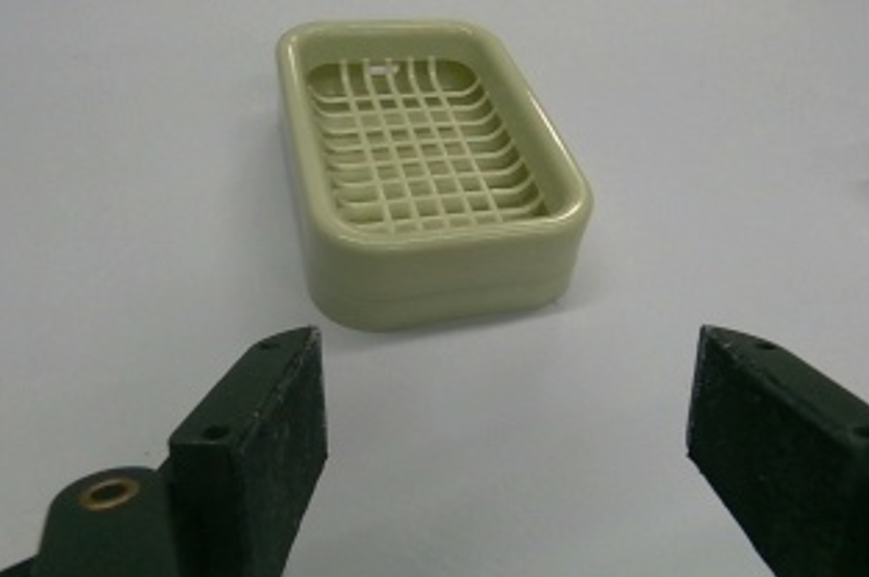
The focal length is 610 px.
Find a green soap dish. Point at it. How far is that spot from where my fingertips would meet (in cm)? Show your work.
Where the fingertips would meet: pixel (495, 373), depth ≈ 11.4 cm
Green soap dish: pixel (442, 187), depth ≈ 20.5 cm
Ahead = object depth − fingertip depth = 20.5 − 11.4 = 9.1 cm
Right of the fingertips ≈ -1.0 cm
Down from the fingertips ≈ -5.7 cm
Straight-line distance = √(ahead² + right² + down²) = √(9.1² + (-1.0)² + (-5.7)²) = 10.8 cm
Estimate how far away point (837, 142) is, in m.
0.27
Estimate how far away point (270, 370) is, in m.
0.09
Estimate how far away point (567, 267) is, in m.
0.19
